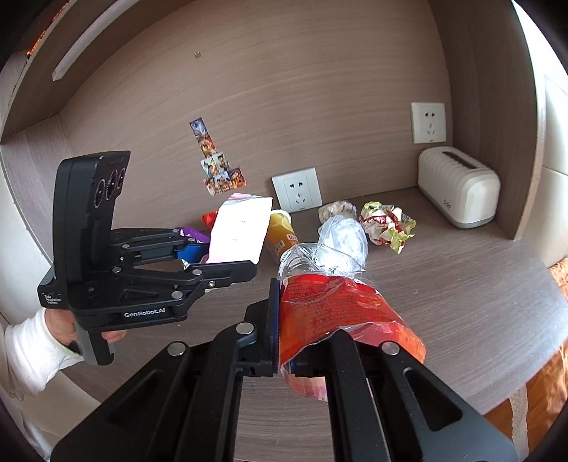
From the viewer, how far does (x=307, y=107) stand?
33.6cm

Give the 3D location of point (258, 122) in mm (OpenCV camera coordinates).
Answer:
(-45, -199, 356)

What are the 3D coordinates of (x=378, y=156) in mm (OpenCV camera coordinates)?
(188, -152, 382)

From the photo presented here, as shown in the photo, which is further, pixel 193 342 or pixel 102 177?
pixel 193 342

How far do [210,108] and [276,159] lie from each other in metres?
0.16

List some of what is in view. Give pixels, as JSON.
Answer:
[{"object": "red wrapper", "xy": [330, 313]}, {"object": "clear bag", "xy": [343, 238]}]

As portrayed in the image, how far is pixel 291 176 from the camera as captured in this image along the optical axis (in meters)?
0.41

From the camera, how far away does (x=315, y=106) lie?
1.098ft

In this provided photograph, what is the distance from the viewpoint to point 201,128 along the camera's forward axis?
1.182 feet

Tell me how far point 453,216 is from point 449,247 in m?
0.06

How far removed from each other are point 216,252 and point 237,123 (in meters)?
0.29

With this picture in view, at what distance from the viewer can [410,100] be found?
1.000 feet

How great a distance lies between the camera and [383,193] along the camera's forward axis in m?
0.42

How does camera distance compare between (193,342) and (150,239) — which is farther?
(193,342)

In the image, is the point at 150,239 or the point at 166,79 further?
the point at 166,79

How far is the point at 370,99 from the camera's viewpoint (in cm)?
31.7

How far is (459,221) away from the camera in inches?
10.67

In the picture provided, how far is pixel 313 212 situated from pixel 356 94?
0.25 meters
